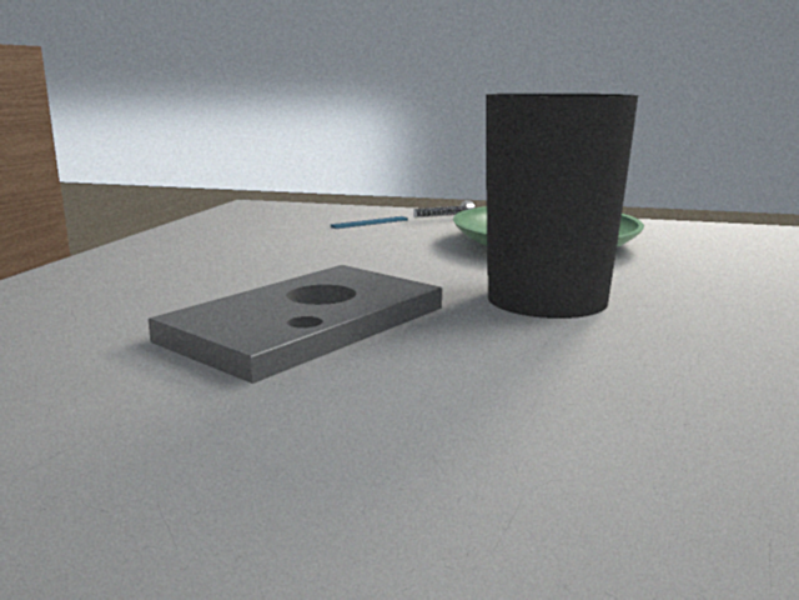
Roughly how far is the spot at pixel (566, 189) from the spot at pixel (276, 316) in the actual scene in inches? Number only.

7

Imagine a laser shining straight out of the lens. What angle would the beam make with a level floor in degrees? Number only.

17

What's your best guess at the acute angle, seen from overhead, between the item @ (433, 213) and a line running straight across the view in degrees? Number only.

20

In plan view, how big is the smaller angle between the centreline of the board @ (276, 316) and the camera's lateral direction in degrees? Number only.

50

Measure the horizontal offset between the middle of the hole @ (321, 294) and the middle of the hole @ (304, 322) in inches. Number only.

2

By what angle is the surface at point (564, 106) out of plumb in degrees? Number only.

2

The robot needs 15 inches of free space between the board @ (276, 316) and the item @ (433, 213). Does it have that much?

No

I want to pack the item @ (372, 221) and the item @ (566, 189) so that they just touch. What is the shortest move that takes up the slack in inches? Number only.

9

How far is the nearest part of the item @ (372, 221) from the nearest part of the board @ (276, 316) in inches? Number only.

7

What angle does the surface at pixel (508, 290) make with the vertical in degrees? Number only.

3

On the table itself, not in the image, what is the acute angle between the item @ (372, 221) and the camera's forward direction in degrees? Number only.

58

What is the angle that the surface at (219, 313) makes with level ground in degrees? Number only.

0

